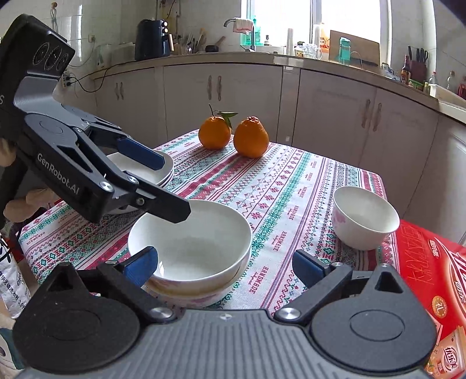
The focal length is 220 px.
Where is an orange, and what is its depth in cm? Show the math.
Pixel: (251, 137)
Edges: (240, 123), (261, 156)
Apparent size = sqrt((261 - 240)^2 + (156 - 123)^2) = 39 px
Physical size ≈ 8.8 cm
Depth = focal length * physical size / apparent size = 220 * 8.8 / 39 = 49.6 cm
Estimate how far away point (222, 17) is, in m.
1.22
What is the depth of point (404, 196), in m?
0.88
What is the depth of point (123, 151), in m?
0.20
